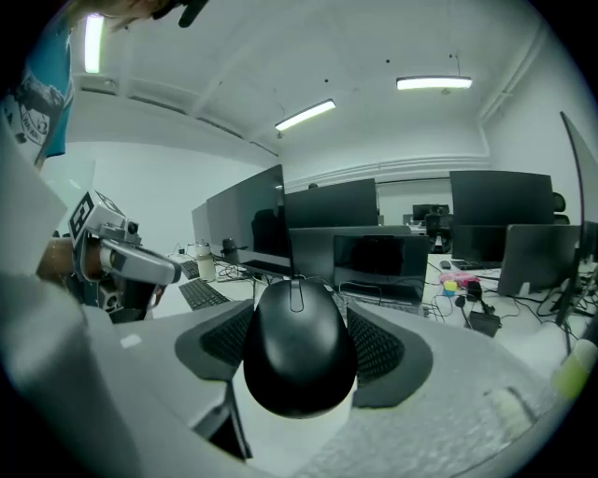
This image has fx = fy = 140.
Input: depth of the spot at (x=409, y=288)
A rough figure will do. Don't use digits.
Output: thirty-five centimetres
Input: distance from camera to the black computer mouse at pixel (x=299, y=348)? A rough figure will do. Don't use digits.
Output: six centimetres
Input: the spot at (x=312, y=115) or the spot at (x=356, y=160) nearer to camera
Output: the spot at (x=312, y=115)
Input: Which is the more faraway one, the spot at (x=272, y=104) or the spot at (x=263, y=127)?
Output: the spot at (x=263, y=127)
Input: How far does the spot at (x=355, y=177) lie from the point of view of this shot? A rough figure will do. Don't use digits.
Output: two hundred eighty-three centimetres
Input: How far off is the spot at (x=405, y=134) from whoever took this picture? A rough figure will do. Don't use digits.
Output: two hundred two centimetres
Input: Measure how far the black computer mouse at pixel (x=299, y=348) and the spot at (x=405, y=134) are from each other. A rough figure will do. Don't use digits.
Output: three hundred forty-eight centimetres
